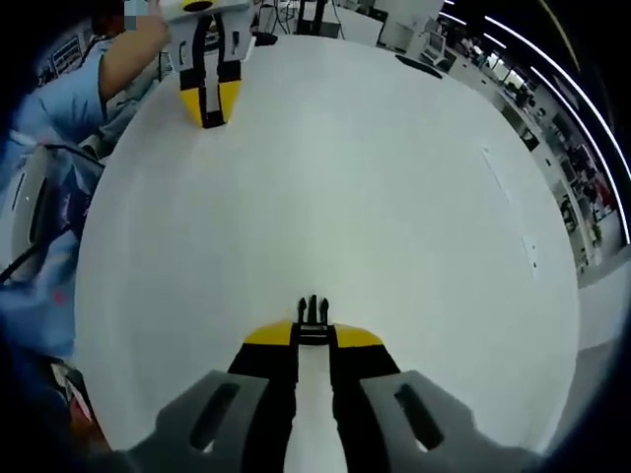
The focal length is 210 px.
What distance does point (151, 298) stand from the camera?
4.53 inches

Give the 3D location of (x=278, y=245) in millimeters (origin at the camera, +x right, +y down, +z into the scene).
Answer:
(-26, 9, 150)

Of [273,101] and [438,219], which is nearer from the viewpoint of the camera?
[438,219]

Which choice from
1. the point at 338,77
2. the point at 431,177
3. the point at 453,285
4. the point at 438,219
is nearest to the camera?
the point at 453,285

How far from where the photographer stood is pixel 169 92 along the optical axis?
0.216 meters

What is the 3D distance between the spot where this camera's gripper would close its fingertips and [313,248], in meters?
0.053

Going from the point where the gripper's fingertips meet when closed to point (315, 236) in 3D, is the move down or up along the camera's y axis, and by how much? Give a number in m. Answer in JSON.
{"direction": "up", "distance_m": 0.054}

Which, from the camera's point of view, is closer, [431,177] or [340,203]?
[340,203]

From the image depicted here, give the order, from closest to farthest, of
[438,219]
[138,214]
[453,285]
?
[138,214] → [453,285] → [438,219]

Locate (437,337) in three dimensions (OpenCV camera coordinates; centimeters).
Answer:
(10.5, 8.9, 13.8)

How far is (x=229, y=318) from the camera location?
0.123 meters

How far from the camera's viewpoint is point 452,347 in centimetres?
13.6

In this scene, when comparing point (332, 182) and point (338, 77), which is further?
point (338, 77)

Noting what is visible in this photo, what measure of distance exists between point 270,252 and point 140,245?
11.5 cm

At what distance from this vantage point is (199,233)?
143mm

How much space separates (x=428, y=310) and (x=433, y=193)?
12.8 centimetres

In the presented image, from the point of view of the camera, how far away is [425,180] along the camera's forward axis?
20.7cm

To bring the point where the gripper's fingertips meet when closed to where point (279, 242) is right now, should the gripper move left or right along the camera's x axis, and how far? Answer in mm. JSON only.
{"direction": "left", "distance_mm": 37}

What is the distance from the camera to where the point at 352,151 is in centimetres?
20.3

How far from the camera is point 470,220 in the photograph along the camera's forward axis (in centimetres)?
19.9

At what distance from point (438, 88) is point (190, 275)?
67.6 cm

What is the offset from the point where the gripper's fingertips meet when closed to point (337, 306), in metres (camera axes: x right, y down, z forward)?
(0.005, -0.004, 0.011)

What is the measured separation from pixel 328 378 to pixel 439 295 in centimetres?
11.7

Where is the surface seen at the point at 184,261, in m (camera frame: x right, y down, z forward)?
(-0.096, 0.021, 0.132)

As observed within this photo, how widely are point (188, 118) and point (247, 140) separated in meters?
0.099

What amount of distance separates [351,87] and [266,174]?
0.233 metres

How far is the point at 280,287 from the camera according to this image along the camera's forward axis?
5.43 inches
